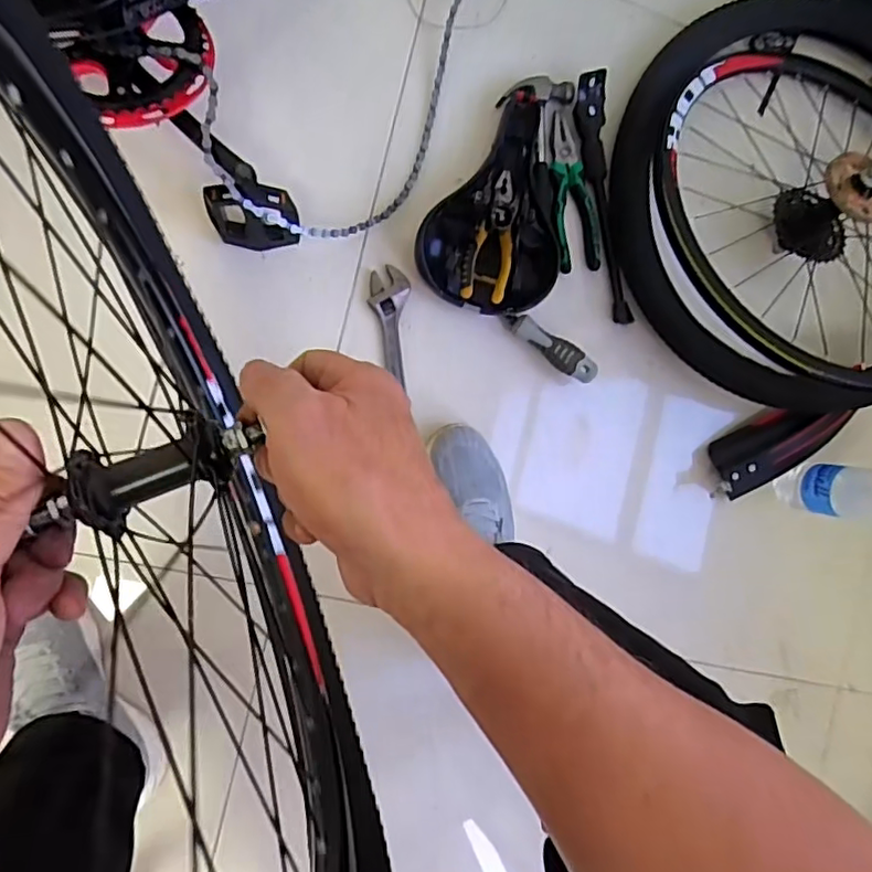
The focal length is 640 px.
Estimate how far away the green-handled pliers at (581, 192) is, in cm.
78.4
